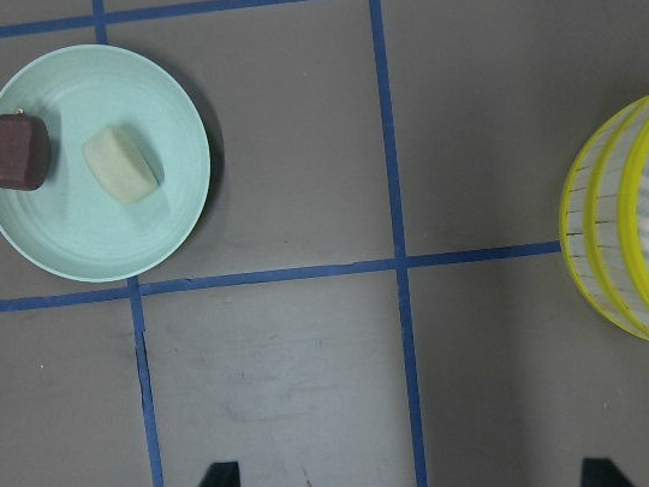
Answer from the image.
For the cream-white bun at (120, 167) to reach the pale green plate at (96, 243), which vertical direction in the image does it need to move?
=> Down.
To reach the dark reddish-brown bun at (18, 153), does the cream-white bun at (120, 167) need to go left or right, judging by the image?
=> Left.
What should the robot do to move the pale green plate at (96, 243) to where the dark reddish-brown bun at (18, 153) is? Give the distances along the camera's left/right, up/down and forward/back. Round it.
=> 4cm to the left, 7cm up and 4cm back.
